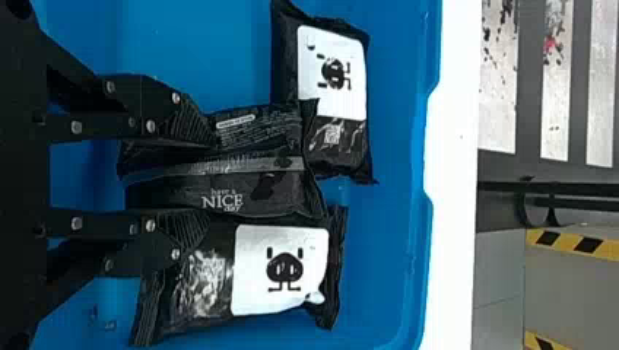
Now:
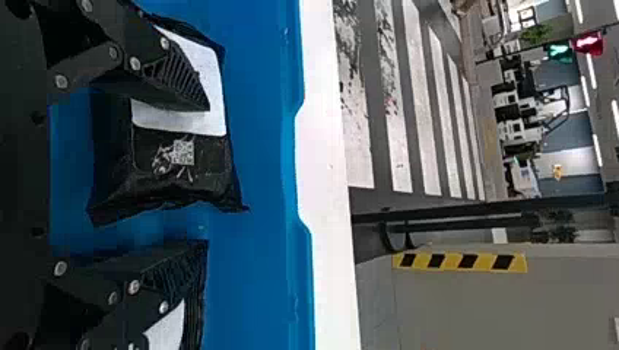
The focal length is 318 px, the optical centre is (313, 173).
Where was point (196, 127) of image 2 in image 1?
[343, 111]
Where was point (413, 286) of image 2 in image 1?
[551, 268]
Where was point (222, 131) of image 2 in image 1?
[363, 116]
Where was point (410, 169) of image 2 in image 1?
[569, 133]
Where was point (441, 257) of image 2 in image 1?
[597, 242]
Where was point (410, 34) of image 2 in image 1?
out of view
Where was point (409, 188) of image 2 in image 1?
[564, 156]
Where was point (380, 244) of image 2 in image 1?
[513, 216]
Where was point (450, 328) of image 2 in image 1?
[596, 325]
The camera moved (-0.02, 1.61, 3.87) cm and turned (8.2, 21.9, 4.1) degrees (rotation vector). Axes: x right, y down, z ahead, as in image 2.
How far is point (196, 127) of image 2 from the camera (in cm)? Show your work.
In image 1: (343, 111)
Lens distortion: small
With the camera's turn undone = (343, 111) rotated by (-8.2, -21.9, -4.1) degrees = (216, 159)
Parallax in y = 159 - 127 = 32 px
Pixels from centre = 159 - 173 = -14 px
Depth = (focal length * move down - pixels from centre * move ahead) / parallax = (318 * 1.61 - (-14) * 3.87) / 32 = (511.98 - (-54.18)) / 32 = 566.16 / 32 = 17.7 cm
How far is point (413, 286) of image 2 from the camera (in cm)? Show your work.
In image 1: (551, 268)
Lens distortion: small
With the camera's turn undone = (551, 268) rotated by (-8.2, -21.9, -4.1) degrees = (410, 287)
Parallax in x = 410 - 413 = -3 px, too small to triangulate
Estimated depth: about 210.7 cm
